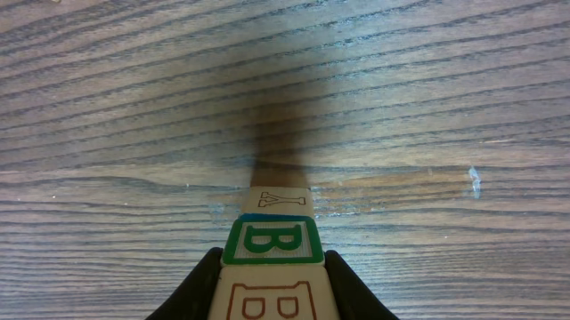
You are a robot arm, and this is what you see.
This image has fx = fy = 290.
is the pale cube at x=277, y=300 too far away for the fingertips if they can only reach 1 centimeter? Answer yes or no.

yes

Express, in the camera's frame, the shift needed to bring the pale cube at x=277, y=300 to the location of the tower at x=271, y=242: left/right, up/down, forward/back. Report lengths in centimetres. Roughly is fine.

left 0 centimeters / up 1 centimeter / forward 2 centimeters

